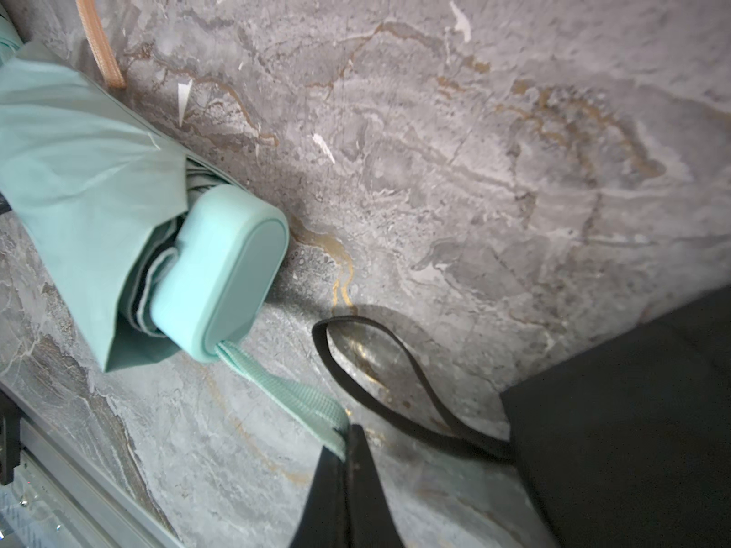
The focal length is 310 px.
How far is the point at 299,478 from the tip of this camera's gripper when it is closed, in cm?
5.5

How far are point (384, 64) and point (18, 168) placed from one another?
0.131 metres

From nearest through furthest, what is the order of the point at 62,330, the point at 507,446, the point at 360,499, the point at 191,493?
the point at 360,499 → the point at 507,446 → the point at 191,493 → the point at 62,330

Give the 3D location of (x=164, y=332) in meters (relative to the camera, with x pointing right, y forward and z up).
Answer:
(-0.061, 0.090, -0.017)

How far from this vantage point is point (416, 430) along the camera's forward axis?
0.109 metres

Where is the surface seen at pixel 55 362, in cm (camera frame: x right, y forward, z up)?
(-23.3, 21.8, -6.2)

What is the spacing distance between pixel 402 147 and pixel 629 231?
0.067 meters

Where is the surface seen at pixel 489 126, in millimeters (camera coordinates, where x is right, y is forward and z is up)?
(37, 94, 41)

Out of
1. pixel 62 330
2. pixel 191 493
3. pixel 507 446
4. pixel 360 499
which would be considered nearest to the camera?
pixel 360 499

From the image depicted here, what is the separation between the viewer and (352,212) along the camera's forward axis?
0.113 meters

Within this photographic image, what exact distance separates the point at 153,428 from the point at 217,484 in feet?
0.178

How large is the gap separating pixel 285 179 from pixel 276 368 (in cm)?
7.6

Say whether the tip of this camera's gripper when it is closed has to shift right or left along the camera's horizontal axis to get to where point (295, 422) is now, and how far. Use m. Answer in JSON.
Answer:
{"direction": "left", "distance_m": 0.025}

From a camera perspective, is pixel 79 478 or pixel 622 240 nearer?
pixel 622 240

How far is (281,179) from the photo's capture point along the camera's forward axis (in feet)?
0.410

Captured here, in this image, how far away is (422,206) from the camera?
4.07 inches

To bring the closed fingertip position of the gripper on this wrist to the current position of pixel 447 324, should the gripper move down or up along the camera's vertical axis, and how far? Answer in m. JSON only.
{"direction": "up", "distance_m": 0.034}

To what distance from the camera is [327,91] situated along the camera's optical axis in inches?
4.48

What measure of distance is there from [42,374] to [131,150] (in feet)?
0.817

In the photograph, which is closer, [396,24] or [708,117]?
[708,117]

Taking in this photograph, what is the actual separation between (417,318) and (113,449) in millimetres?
223

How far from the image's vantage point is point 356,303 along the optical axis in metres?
0.116

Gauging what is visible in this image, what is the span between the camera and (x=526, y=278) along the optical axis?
3.66 inches

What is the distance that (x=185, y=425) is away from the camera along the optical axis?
0.161 metres

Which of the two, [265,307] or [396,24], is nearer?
[396,24]

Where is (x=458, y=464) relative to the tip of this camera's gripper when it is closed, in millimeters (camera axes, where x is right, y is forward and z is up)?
(35, 9, -10)

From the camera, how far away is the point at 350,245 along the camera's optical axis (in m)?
0.115
